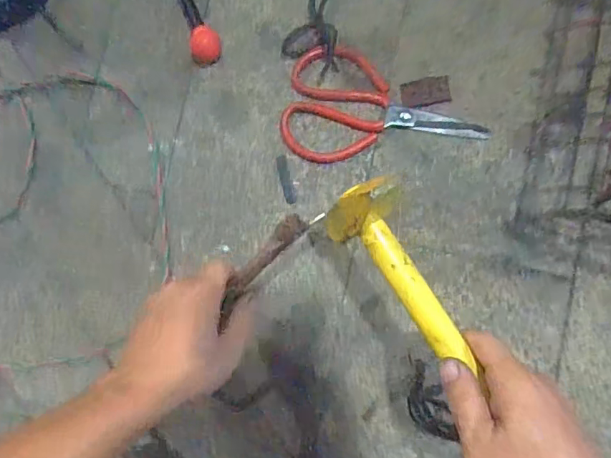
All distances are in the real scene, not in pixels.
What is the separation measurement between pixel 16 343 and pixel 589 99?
0.61m

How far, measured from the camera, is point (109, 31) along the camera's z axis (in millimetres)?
519

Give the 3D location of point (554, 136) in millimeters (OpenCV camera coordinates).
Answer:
(228, -85, 477)

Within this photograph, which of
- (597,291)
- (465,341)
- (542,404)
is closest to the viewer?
(542,404)

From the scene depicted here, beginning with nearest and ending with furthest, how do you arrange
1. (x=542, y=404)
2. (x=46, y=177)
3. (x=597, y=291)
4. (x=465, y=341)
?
(x=542, y=404) < (x=465, y=341) < (x=597, y=291) < (x=46, y=177)

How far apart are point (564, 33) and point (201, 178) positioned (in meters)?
0.37

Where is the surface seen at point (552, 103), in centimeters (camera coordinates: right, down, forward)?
(22.9, -11.7, 48.1)

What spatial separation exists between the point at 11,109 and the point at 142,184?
169mm

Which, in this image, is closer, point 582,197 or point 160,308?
point 160,308

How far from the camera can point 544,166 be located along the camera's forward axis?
0.48 metres

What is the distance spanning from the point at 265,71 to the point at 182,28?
0.10m

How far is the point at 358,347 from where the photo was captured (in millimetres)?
478

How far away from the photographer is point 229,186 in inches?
19.72

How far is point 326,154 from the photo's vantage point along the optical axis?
0.49m

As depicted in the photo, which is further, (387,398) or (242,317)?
(387,398)

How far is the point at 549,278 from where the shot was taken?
1.538ft

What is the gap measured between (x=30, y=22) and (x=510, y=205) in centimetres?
52.5

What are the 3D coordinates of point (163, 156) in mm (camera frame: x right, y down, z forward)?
(-144, -74, 504)

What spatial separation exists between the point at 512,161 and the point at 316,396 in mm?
286

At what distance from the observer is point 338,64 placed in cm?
49.5

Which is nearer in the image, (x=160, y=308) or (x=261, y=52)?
(x=160, y=308)

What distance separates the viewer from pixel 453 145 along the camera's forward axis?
1.593 ft

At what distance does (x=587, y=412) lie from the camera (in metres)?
0.45
